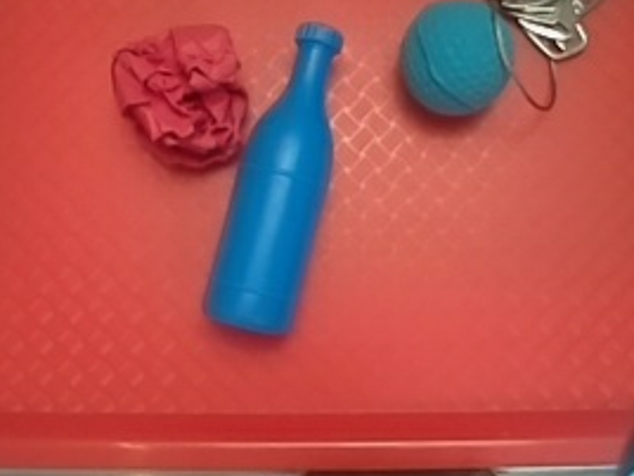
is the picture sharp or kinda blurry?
a bit blurry
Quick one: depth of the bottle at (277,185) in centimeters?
27.3 cm
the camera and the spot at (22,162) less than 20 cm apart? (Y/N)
N
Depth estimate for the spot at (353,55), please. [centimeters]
31.1 cm
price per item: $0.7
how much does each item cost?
$0.7
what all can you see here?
a blue bottle, a crumpled ball of reddish paper, a blue ball and some metal keys on a ring.
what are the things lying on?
they're on a red surface with a woven-looking texture, like a tray.
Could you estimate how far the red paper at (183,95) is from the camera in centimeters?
27.2 cm
